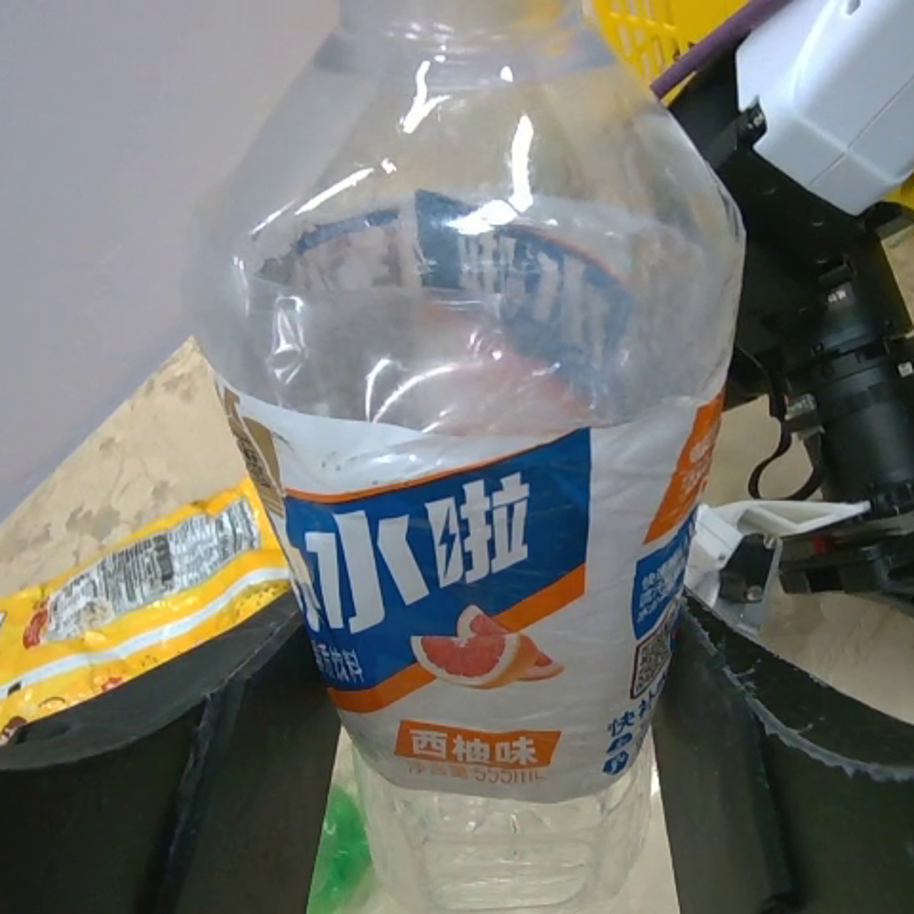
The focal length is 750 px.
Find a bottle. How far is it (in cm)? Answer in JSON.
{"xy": [471, 419], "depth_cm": 7.7}
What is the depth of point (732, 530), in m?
0.263
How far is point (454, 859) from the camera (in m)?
0.139
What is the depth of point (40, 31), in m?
0.465
